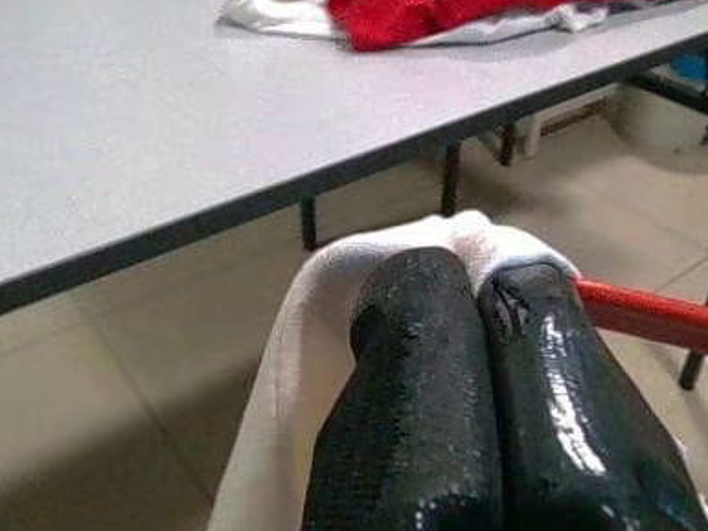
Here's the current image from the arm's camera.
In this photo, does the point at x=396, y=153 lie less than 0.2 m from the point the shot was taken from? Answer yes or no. No
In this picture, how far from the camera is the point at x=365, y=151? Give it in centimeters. 40.8 cm
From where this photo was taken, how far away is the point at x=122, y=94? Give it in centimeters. 46.3 cm
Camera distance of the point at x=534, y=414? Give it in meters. 0.063 m
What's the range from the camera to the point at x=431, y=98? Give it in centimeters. 46.1 cm
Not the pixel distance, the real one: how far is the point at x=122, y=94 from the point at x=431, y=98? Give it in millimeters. 191 mm
